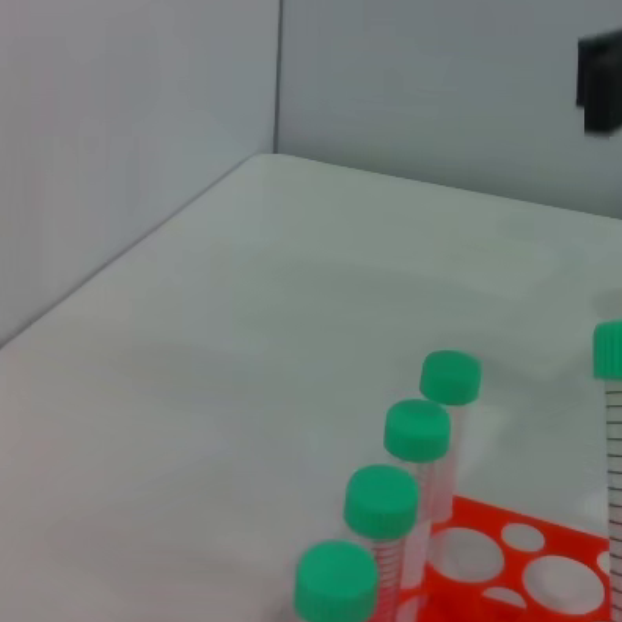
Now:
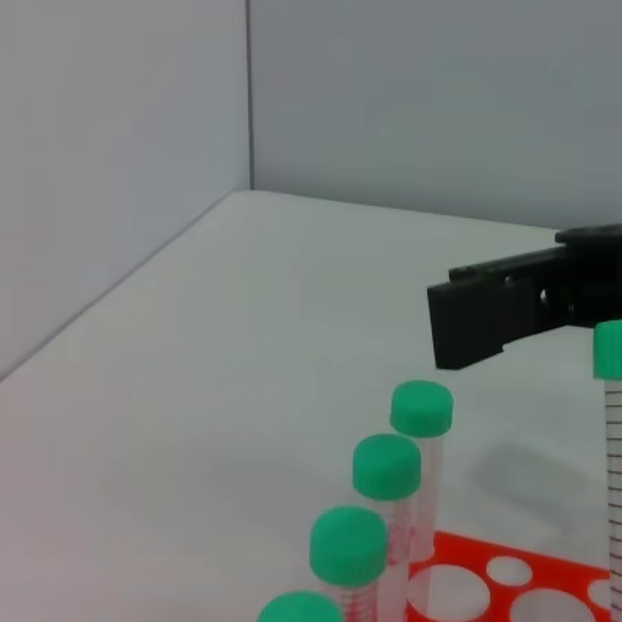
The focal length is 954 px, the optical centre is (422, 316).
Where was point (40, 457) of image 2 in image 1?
[67, 402]
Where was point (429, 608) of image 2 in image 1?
[445, 567]
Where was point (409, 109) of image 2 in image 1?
[436, 81]
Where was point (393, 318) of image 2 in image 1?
[412, 287]
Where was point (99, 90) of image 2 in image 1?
[137, 45]
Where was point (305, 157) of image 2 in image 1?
[330, 123]
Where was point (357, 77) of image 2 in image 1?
[387, 46]
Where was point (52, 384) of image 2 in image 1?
[79, 331]
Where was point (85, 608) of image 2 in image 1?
[111, 549]
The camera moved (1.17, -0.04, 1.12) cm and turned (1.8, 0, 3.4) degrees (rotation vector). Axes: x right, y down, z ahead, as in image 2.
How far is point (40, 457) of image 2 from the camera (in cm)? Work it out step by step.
Match in image 1: (67, 402)
Lens distortion: small
With the camera's turn undone = (67, 402) rotated by (-1.8, 0, -3.4) degrees = (72, 453)
Shift in x = 72 - 40 = 32 px
Pixels from centre = 72 - 422 = -350 px
Depth = (focal length × move right - pixels from centre × move ahead) / shift = (954 × 1.17 - (-350) × 1.12) / 32 = (1116.18 - (-392)) / 32 = 1508.18 / 32 = 47.1 cm
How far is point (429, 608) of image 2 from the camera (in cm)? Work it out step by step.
Match in image 1: (445, 567)
Lens distortion: small
With the camera's turn undone = (445, 567) rotated by (-1.8, 0, -3.4) degrees = (461, 597)
Shift in x = 461 - 429 = 32 px
Pixels from centre = 461 - 422 = 39 px
Depth = (focal length × move right - pixels from centre × move ahead) / shift = (954 × 1.17 - 39 × 1.12) / 32 = (1116.18 - 43.68) / 32 = 1072.5 / 32 = 33.5 cm
